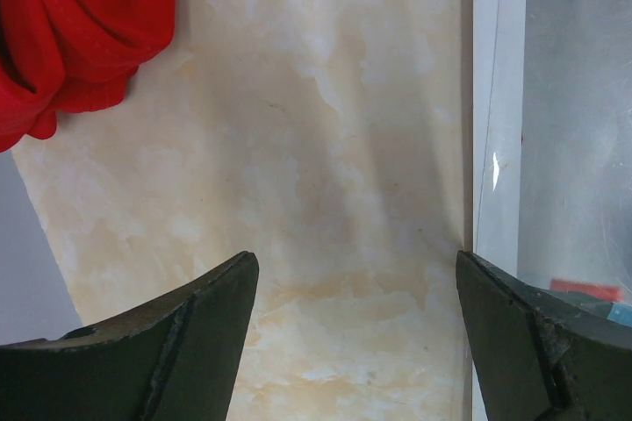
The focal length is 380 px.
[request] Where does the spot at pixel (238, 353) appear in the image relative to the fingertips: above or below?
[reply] Below
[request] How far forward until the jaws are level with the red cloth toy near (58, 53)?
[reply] 3.1 centimeters
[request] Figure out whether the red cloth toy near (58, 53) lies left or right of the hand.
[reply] Left
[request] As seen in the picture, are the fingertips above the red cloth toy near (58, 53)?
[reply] No
